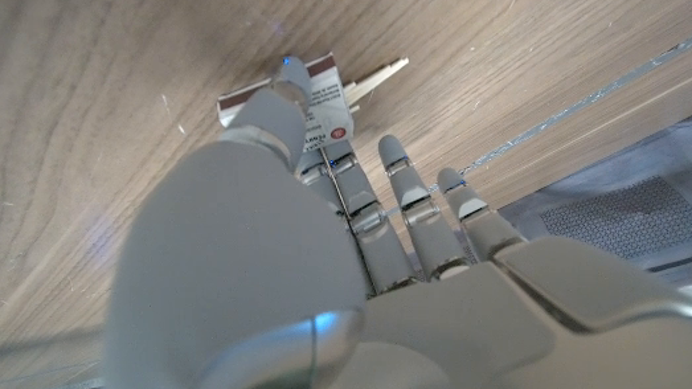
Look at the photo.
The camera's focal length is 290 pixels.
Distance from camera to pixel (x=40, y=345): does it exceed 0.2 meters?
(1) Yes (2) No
(1)
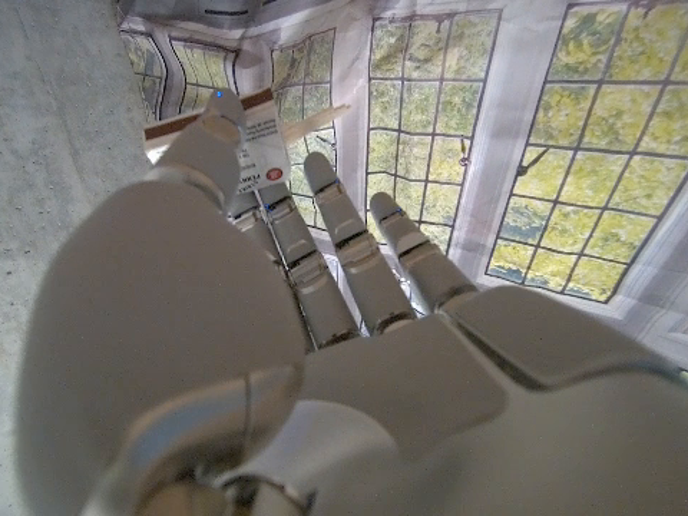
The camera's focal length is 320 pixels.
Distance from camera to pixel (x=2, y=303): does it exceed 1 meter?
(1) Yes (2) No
(2)
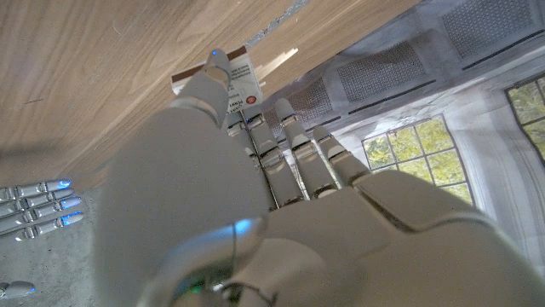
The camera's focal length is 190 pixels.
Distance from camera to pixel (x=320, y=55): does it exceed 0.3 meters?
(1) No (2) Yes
(2)
